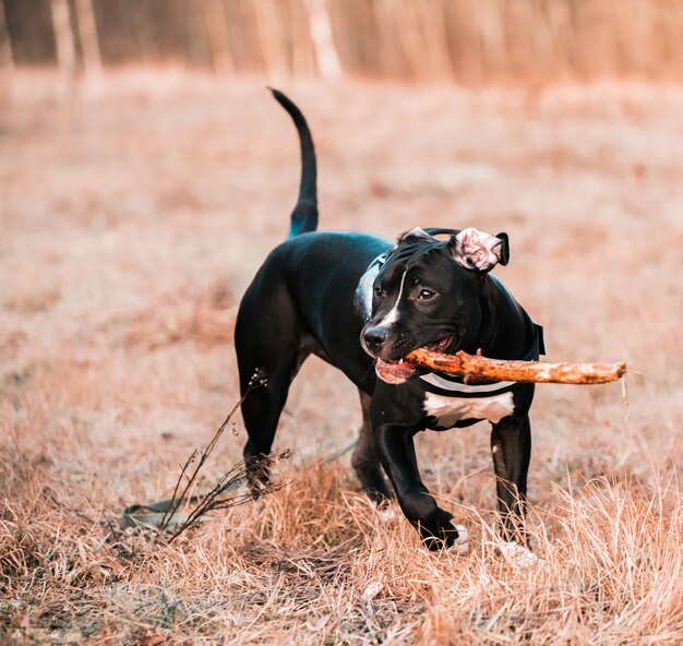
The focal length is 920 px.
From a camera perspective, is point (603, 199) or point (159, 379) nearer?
point (159, 379)

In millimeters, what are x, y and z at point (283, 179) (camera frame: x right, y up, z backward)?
(-888, 2183, -14000)

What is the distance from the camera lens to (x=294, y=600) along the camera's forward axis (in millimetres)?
2973

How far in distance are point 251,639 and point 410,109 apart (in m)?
16.3

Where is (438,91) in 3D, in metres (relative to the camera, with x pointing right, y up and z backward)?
(2.06, 4.95, -19.62)

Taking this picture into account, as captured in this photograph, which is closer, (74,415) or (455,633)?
(455,633)

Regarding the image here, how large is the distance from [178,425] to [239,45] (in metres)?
30.1

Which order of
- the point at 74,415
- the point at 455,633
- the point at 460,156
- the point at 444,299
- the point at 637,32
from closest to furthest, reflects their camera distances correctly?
the point at 455,633
the point at 444,299
the point at 74,415
the point at 460,156
the point at 637,32

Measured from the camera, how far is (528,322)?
3479mm

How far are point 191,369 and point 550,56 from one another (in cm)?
1978

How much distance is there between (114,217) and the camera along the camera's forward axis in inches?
475

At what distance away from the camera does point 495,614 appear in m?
2.65

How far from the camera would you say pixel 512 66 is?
23.7 m

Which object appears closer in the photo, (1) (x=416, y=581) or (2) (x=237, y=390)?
(1) (x=416, y=581)

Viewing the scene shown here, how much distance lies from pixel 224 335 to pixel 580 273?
3572 mm

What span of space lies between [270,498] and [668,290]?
5.21m

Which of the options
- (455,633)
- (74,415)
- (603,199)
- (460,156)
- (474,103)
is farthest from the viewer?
(474,103)

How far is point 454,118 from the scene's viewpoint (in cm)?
1691

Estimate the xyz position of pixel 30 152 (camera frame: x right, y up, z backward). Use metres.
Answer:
(-5.75, 3.15, -16.97)

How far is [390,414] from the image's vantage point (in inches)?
132

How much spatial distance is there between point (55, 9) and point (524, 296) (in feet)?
73.0

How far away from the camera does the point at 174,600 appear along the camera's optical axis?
289 centimetres

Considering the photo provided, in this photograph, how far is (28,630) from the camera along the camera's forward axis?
8.89 feet
